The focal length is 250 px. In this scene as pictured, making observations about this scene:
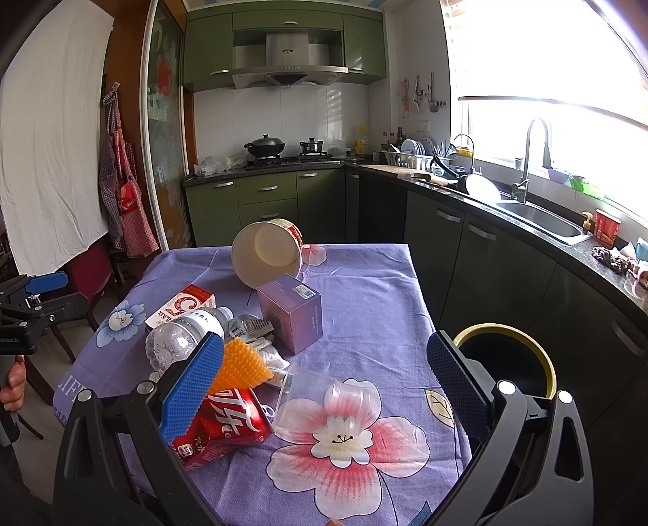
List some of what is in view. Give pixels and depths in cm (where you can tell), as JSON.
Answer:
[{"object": "clear plastic cup", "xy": [324, 401]}, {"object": "dark counter cabinets", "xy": [466, 251], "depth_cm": 81.4}, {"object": "box", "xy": [294, 318], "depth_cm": 30.0}, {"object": "red can", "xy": [227, 421], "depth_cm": 17.3}]

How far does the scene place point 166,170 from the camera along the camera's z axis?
51.58 inches

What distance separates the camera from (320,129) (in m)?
2.120

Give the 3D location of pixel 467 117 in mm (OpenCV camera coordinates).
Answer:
(981, -1008, 1254)

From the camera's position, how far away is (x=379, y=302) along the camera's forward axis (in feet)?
1.397

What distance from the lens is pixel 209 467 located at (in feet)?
0.579

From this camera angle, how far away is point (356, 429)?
0.747ft

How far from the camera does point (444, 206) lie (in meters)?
0.885

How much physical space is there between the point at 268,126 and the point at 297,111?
311 millimetres

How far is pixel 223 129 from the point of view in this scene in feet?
6.236

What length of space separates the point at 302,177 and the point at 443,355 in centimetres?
190.0

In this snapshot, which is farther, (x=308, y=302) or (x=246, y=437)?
(x=308, y=302)

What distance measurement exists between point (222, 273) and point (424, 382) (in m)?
0.456

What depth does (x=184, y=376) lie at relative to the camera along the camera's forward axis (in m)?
0.075

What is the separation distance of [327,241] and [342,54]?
169.5cm

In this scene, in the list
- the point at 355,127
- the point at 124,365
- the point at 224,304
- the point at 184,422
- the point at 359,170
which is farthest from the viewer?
the point at 355,127

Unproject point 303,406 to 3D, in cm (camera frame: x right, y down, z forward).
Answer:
(-2.2, 16.0, 25.6)

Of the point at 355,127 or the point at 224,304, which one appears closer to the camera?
the point at 224,304
